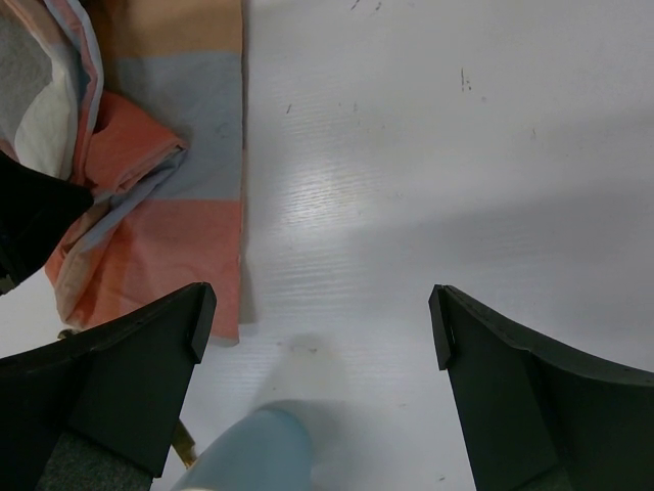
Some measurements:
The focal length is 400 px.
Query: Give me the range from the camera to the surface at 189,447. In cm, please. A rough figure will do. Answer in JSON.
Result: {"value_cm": 34}
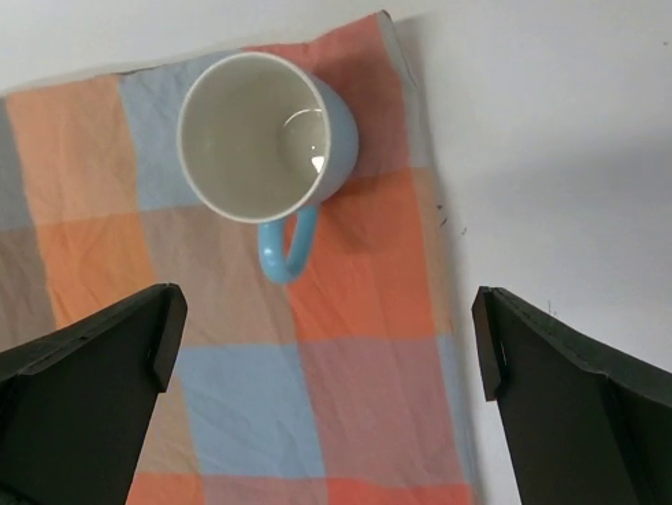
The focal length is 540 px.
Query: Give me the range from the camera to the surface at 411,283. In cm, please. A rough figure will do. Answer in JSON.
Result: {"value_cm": 33}
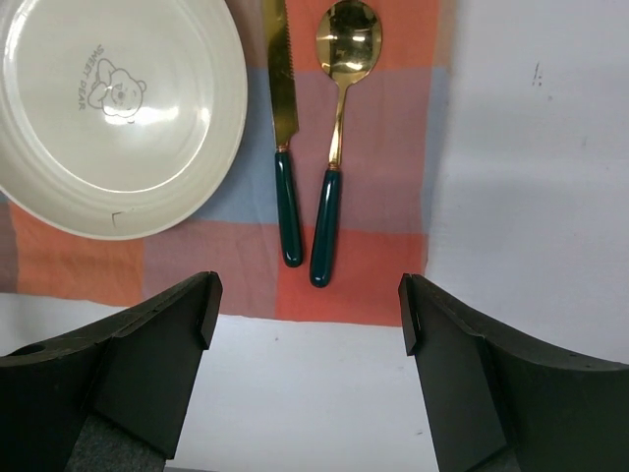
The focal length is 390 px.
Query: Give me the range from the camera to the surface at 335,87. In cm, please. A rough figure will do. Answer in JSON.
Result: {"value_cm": 25}
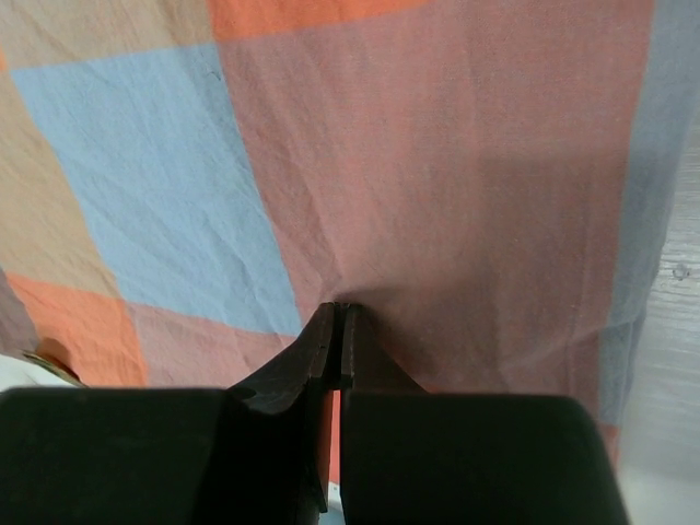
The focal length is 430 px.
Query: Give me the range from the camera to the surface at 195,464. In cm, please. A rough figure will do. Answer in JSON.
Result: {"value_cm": 3}
